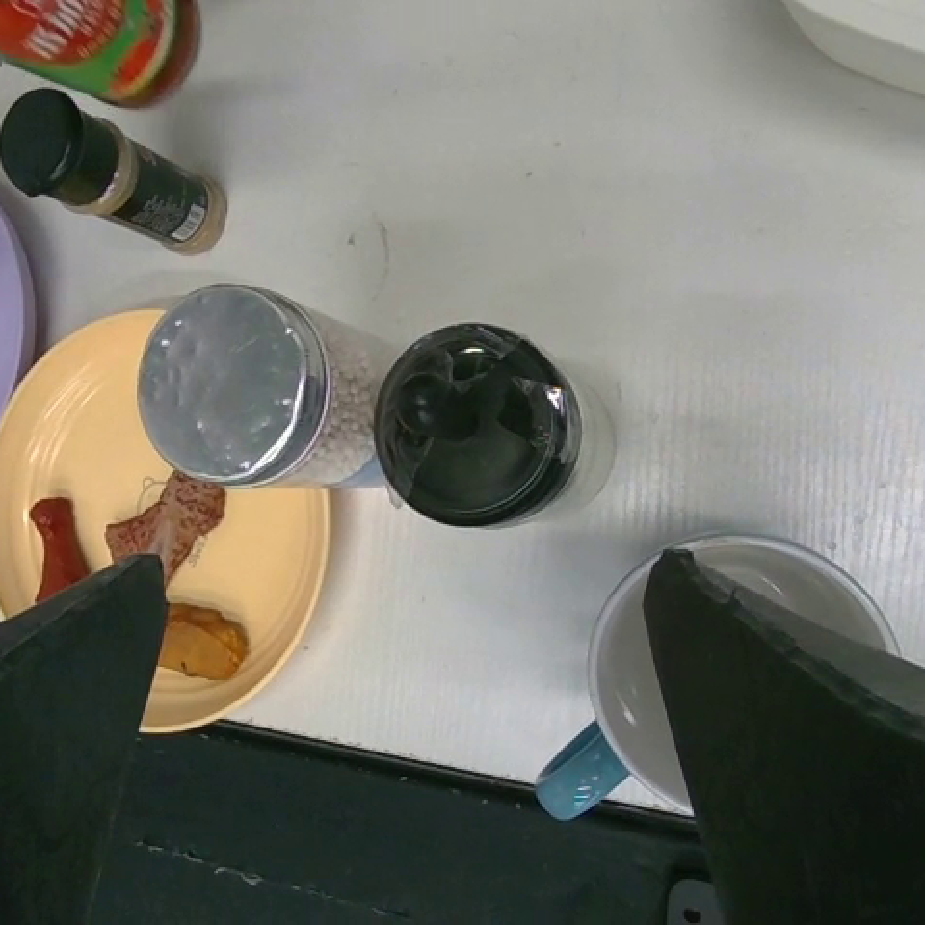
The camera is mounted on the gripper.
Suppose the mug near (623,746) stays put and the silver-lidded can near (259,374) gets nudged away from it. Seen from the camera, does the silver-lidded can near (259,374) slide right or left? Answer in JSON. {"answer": "left"}
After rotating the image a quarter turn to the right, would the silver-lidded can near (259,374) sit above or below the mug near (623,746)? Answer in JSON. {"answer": "above"}
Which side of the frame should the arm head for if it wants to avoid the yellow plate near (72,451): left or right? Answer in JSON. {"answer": "right"}
